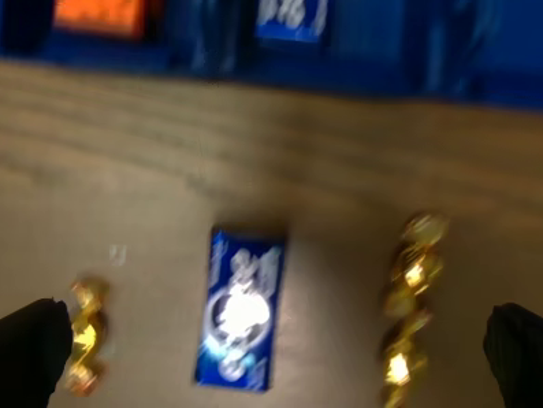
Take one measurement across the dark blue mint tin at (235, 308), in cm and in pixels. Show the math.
True span ≈ 3.3 cm
Opposite edges: (205, 305), (276, 313)
Apparent span = √((276 - 205)² + (313 - 305)²) = 71 px
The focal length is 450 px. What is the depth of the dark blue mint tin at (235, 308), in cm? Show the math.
Distance = focal length · true span / apparent span = 450 · 3.3 / 71 = 20.9 cm
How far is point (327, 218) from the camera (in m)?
0.234
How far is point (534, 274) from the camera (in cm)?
23.8
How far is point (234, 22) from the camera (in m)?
0.187
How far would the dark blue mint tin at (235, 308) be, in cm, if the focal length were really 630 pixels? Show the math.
Distance = focal length · true span / apparent span = 630 · 3.3 / 71 = 29.3 cm
